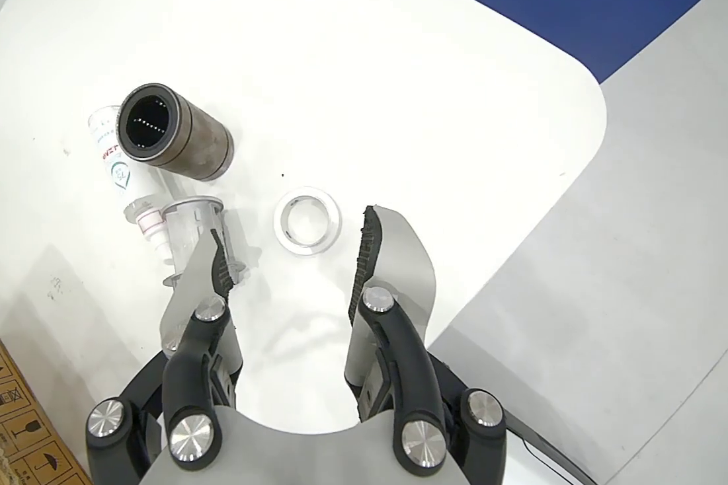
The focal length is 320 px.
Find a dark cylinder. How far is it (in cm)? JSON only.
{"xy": [175, 130], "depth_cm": 19.2}
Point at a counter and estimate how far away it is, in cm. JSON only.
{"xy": [377, 51], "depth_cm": 23.1}
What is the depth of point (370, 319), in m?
0.083
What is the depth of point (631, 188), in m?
0.710
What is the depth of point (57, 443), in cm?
28.2
